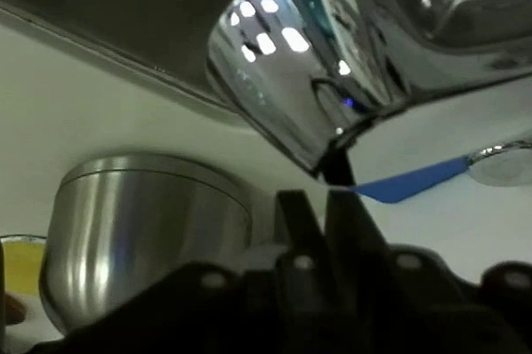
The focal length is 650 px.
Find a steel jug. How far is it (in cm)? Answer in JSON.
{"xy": [145, 233], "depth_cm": 46.7}
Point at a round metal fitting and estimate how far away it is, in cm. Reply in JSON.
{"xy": [511, 163], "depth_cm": 34.5}
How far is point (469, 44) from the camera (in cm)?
13.7
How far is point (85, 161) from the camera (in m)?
0.50
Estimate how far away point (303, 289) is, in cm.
11.7
